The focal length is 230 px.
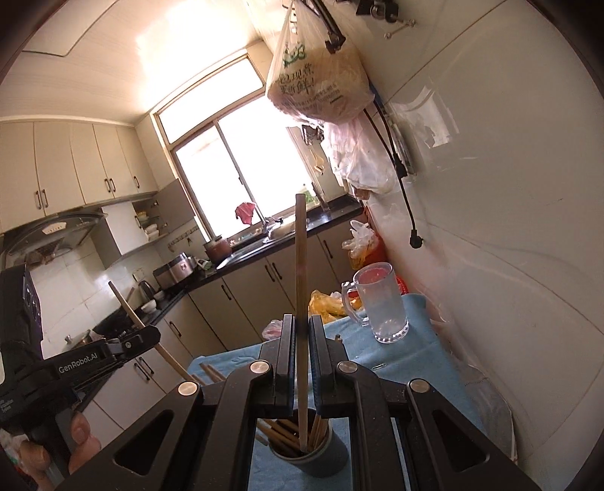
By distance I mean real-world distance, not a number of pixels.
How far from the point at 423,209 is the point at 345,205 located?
43.80 inches

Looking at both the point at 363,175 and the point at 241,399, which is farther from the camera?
the point at 363,175

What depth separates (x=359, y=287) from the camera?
0.41 meters

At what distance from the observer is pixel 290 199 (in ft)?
6.45

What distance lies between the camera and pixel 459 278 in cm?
41.6

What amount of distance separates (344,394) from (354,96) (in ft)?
1.61

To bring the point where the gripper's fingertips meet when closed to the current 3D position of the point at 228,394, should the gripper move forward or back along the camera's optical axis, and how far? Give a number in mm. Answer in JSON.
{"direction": "back", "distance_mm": 66}

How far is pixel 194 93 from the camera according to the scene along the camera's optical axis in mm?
1693

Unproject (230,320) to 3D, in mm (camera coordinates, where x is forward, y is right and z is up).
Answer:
(1706, -516, -458)

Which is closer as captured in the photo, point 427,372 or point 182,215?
point 427,372

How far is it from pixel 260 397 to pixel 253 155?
82.55 inches

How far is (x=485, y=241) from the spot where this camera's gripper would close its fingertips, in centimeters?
33.5

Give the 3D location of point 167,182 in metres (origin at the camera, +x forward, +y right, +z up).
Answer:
(1.915, -1.275, 0.765)

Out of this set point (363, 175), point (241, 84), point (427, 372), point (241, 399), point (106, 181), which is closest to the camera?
point (241, 399)

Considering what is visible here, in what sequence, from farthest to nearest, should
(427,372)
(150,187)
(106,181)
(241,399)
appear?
(150,187) > (106,181) > (427,372) > (241,399)

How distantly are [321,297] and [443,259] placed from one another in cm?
51.9

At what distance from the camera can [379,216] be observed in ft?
3.38

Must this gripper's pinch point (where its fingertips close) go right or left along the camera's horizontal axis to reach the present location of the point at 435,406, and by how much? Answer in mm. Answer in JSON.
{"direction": "right", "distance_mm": 42}

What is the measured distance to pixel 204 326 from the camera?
5.550 ft

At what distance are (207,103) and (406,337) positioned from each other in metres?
2.39

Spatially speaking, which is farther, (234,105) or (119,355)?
(234,105)

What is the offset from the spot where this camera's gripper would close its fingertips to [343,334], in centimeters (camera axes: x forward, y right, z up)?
(39.0, 10.7, -13.4)

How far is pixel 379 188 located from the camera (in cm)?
54.9

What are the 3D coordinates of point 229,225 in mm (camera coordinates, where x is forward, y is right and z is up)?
(2110, -644, 340)

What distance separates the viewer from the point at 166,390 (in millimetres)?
1056

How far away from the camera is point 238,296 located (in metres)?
1.62

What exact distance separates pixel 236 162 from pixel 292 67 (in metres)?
1.71
